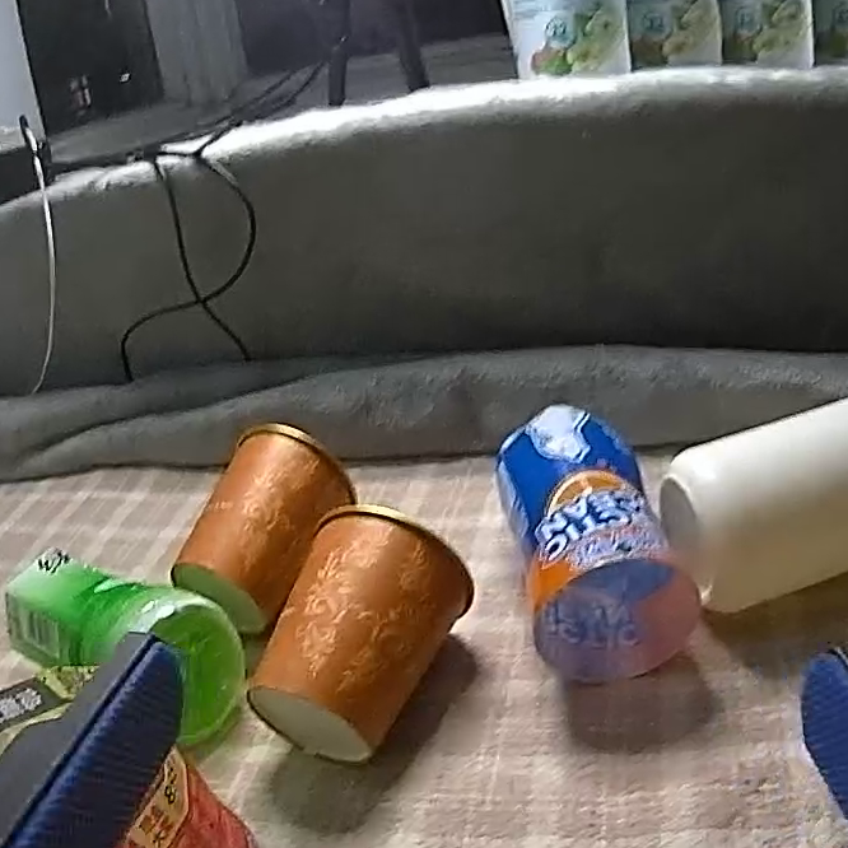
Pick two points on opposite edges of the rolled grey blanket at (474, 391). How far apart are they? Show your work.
Physical size ≈ 6.0 cm
Edge pixels: (472, 352), (478, 455)
Apparent size = √((478 - 472)² + (455 - 352)²) = 103 px
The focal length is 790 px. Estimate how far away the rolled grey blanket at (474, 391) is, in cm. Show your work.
Depth = focal length × physical size / apparent size = 790 × 6.0 / 103 = 46.0 cm
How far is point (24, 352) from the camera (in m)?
0.541
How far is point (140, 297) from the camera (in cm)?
50.1
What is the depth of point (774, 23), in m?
0.461
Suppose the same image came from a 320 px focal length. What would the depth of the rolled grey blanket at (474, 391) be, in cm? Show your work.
Depth = focal length × physical size / apparent size = 320 × 6.0 / 103 = 18.6 cm
